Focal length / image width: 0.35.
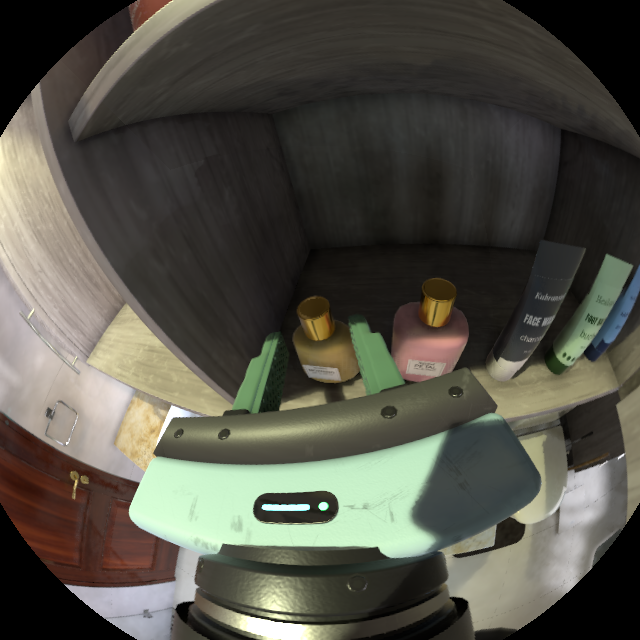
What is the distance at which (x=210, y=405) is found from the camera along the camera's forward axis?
210 millimetres

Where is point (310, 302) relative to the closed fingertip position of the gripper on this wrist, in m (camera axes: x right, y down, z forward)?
(-0.005, -0.024, 0.009)

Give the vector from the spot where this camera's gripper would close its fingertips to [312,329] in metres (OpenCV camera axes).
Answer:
(-0.003, -0.004, 0.005)

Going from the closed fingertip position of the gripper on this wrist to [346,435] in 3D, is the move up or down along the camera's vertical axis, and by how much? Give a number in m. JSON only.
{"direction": "down", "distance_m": 0.019}

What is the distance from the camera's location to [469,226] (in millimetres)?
291

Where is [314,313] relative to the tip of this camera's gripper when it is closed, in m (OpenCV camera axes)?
(-0.002, -0.016, 0.000)

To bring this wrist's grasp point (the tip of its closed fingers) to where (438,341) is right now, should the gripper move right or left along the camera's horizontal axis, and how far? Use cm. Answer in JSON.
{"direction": "right", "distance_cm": 8.2}

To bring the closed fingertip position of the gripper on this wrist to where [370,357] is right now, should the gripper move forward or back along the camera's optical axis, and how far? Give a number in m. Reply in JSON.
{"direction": "back", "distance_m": 0.053}

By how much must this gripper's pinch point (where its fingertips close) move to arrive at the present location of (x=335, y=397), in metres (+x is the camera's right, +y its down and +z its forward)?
(0.016, 0.060, 0.042)

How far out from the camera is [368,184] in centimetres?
28.4

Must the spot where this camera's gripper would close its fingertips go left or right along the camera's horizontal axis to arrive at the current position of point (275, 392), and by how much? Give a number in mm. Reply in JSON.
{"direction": "left", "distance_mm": 21}

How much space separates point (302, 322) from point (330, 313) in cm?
2.1

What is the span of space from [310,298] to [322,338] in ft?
0.102

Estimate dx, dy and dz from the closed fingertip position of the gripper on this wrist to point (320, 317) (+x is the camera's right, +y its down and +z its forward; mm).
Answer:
(2, -13, -2)

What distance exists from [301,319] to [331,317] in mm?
22

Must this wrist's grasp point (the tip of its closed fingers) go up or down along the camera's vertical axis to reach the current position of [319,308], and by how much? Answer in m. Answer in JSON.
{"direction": "up", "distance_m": 0.019}

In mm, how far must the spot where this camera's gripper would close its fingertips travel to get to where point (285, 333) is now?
117

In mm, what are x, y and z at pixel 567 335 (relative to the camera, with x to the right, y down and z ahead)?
(233, 15, 114)

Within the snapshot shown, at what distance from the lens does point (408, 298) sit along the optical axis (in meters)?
0.259

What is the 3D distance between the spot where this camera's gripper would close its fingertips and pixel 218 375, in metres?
0.085
